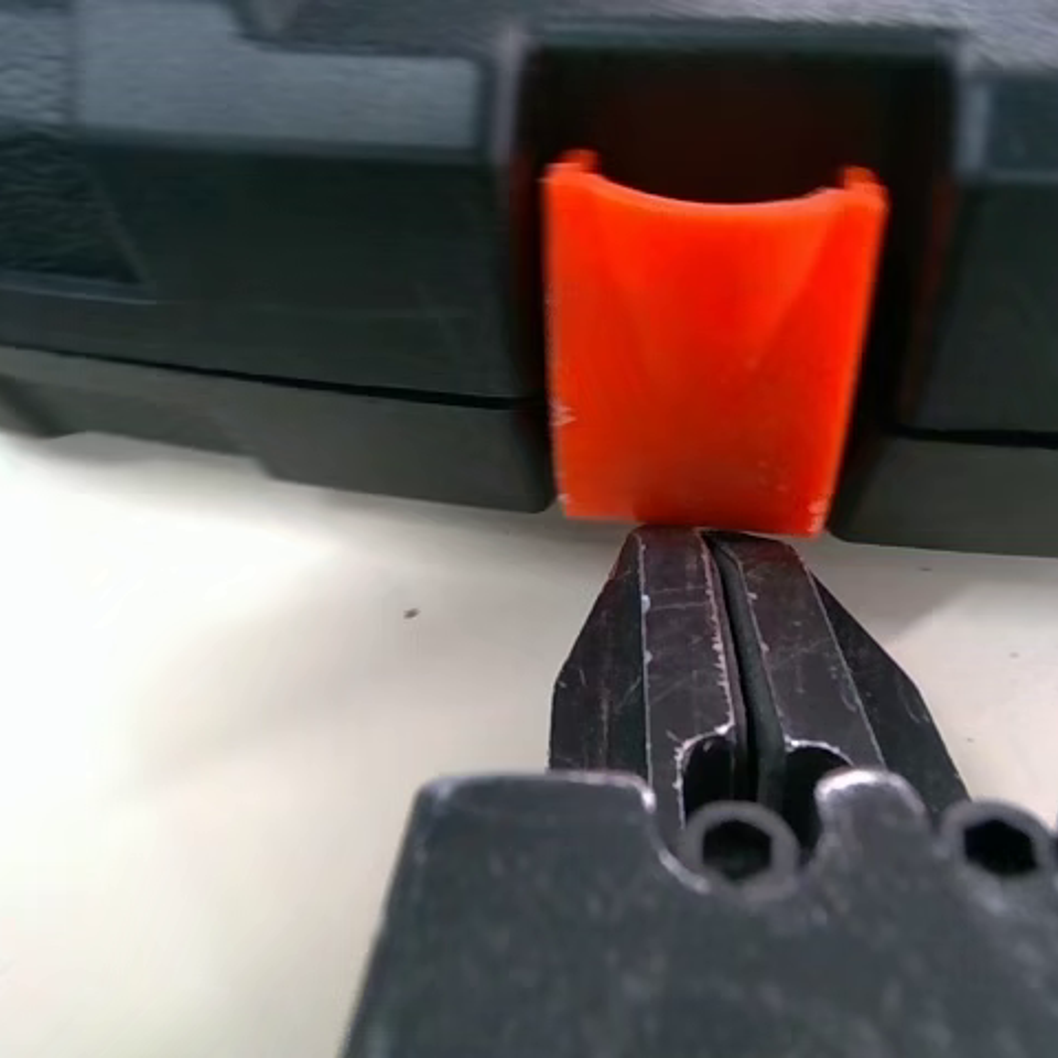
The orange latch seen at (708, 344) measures 2.7 cm across.
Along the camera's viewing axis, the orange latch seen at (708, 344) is 7.2 cm out.
